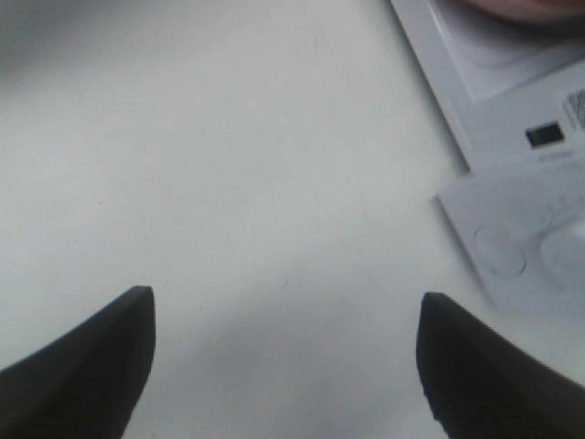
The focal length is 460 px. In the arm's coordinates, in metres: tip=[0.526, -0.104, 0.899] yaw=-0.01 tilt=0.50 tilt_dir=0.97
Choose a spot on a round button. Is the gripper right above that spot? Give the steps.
Round button: pixel (505, 260)
Where the gripper would land: (210, 269)
Offset right in the image ≈ 0.177 m
Offset up in the image ≈ 0.006 m
Image right, in the arm's axes = (cos(yaw), sin(yaw)) = (cos(-0.01), sin(-0.01)) = (1.000, -0.010)
Image up, in the arm's axes = (-sin(yaw), cos(yaw)) = (0.010, 1.000)
Move = offset right * image right + offset up * image up = 0.177 * (1.000, -0.010) + 0.006 * (0.010, 1.000) = (0.177, 0.004) m
New position = tip + move = (0.526, -0.104) + (0.177, 0.004) = (0.703, -0.100) m
Distance to move = sqrt(0.177^2 + 0.004^2) = 0.177 m
Lined up (within 0.02 m)? 0.177 >= 0.02, so no
